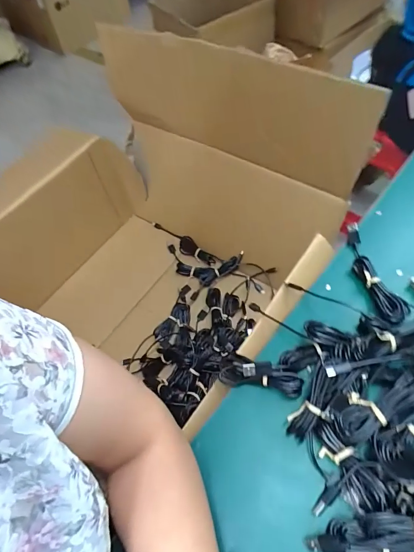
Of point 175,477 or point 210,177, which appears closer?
point 175,477

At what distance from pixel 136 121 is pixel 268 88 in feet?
1.025

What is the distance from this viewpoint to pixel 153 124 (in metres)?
0.696

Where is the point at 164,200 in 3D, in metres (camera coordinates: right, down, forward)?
(-0.100, -0.175, 0.796)

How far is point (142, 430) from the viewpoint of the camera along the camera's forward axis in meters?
0.301

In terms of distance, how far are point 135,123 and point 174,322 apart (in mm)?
420

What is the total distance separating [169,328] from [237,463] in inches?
14.49

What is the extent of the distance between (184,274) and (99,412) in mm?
479

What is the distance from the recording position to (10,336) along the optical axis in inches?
8.37

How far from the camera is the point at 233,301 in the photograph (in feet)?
2.305

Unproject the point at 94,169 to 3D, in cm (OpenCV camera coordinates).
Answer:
(-25.1, -23.9, 76.7)

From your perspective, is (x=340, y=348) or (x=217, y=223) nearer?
(x=340, y=348)

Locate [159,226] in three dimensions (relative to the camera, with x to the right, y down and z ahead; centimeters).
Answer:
(-11.6, -12.1, 83.3)

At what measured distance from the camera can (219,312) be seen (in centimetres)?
67.7

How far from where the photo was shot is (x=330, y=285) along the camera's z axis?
1.454 ft

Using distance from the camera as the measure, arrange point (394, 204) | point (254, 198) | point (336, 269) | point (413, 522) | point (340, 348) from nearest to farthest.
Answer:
point (413, 522), point (340, 348), point (336, 269), point (394, 204), point (254, 198)

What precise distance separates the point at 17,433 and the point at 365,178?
3.548 ft

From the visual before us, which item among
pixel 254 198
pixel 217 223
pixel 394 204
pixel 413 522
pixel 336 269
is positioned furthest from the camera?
pixel 217 223

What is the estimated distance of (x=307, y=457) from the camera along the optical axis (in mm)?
341

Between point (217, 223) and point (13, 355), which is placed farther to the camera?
point (217, 223)

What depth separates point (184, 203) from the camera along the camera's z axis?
30.21 inches

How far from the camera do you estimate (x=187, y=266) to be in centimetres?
75.2

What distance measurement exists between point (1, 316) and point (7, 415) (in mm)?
63
